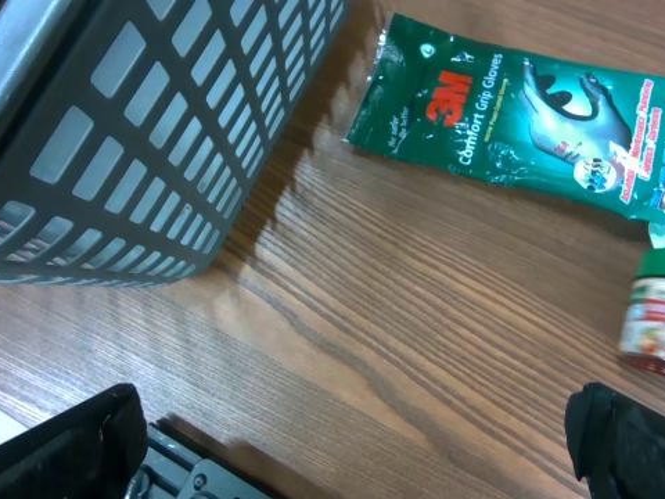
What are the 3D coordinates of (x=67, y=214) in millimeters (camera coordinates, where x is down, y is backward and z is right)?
(-14, -181, -103)

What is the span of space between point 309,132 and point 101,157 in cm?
25.1

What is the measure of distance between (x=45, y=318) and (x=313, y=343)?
23.3 centimetres

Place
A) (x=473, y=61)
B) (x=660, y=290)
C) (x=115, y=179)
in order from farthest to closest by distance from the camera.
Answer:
(x=473, y=61), (x=660, y=290), (x=115, y=179)

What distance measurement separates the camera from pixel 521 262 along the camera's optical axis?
368 millimetres

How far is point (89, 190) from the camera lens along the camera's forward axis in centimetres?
18.5

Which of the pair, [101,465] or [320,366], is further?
[320,366]

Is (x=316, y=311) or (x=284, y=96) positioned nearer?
(x=284, y=96)

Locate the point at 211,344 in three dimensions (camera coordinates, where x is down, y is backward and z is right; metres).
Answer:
(0.079, -0.380, -0.100)

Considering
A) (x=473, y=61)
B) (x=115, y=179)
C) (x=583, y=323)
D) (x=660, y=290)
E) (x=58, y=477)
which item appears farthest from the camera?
(x=473, y=61)

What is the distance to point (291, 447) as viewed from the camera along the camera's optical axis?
1.168ft

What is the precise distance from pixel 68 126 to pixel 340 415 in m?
0.281

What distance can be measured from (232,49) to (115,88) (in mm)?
83

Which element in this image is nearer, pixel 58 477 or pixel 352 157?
pixel 58 477

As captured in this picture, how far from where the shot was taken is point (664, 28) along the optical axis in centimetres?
40.4

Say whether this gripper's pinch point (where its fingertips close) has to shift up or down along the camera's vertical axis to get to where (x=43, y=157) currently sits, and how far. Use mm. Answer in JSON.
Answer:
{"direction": "up", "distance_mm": 64}

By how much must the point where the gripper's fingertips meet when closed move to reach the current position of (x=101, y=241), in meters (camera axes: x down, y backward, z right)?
(-0.038, -0.121, -0.112)

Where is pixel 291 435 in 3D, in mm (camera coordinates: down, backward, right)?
(148, -358, -32)

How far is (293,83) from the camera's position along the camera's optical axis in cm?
34.8

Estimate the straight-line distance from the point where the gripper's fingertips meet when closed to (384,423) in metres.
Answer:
0.280

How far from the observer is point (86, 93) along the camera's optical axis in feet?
0.520

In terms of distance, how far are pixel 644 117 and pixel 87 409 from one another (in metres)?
0.426

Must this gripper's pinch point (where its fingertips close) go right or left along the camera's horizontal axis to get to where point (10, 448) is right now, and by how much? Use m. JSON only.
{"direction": "left", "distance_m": 0.053}

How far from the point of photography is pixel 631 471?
2.99 inches

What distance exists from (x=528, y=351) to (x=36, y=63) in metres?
0.355

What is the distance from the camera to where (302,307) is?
1.242 ft

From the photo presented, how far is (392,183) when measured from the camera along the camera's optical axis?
39.4 centimetres
